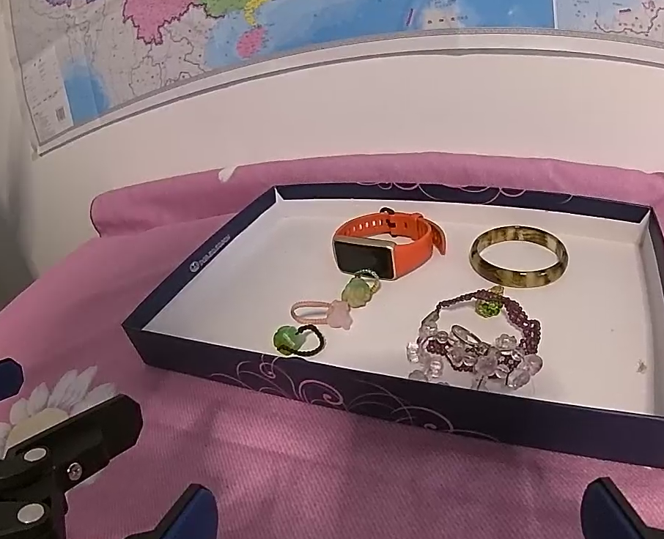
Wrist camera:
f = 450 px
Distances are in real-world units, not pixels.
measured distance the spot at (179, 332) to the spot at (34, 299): 281 mm
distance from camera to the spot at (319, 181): 426 mm
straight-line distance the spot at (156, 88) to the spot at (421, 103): 321 mm
